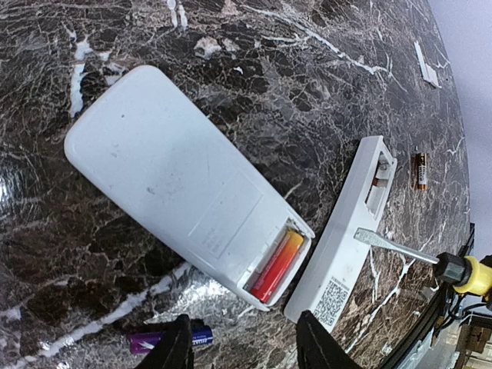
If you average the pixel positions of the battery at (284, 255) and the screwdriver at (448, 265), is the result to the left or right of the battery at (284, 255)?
right
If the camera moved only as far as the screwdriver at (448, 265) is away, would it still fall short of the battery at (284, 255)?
yes
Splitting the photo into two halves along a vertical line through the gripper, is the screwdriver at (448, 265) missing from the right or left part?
left
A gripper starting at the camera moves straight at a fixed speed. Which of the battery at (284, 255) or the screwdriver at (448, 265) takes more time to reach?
the battery
